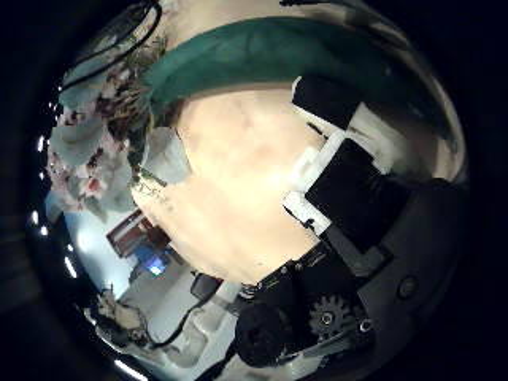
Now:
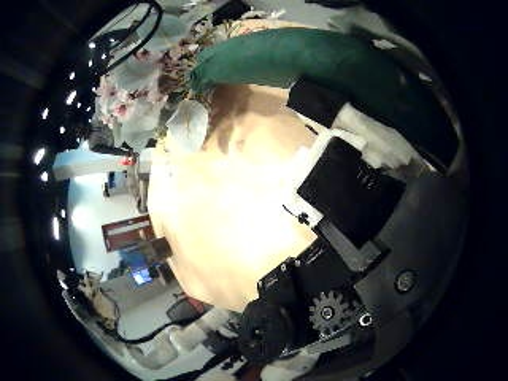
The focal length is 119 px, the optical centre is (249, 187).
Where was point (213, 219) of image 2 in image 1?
[183, 195]
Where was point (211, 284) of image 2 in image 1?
[213, 262]
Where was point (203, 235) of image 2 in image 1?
[183, 216]
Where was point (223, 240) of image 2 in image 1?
[202, 218]
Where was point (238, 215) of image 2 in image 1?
[205, 182]
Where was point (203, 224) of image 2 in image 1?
[178, 203]
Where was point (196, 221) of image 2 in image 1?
[170, 201]
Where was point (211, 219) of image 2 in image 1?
[182, 196]
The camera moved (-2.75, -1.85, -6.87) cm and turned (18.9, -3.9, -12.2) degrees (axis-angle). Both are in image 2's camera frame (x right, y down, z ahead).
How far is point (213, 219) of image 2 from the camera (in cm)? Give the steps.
Match in image 1: (183, 195)
Lens distortion: too large to triangulate
Depth by eye ~ 25.3 cm
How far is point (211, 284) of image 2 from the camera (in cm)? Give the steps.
Match in image 1: (213, 262)
Lens distortion: too large to triangulate
Depth by eye ~ 32.1 cm
